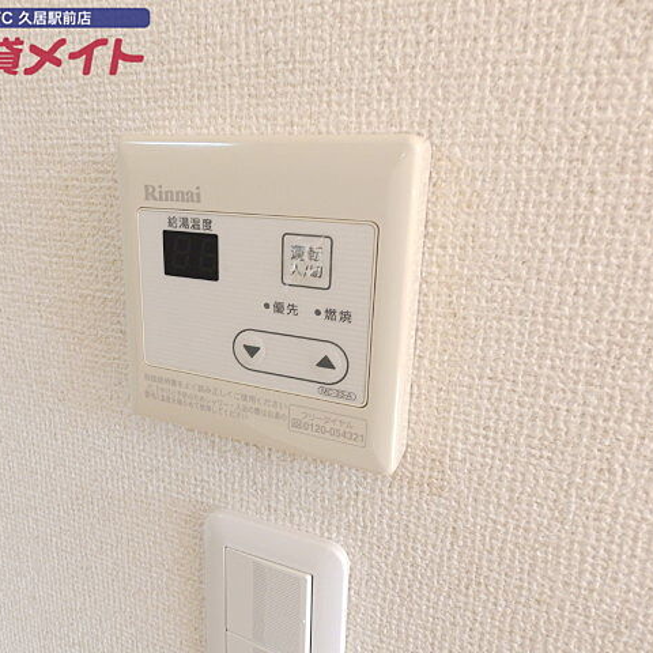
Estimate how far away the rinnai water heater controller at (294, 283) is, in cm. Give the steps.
Edge pixels: (318, 136), (318, 459)
Physical size ≈ 12.3 cm
Size in pixels = 459 − 136 = 323 px
Focal length ≈ 550 px
Distance = focal length × physical size ÷ size in pixels = 550 × 12.3 ÷ 323 = 20.9 cm
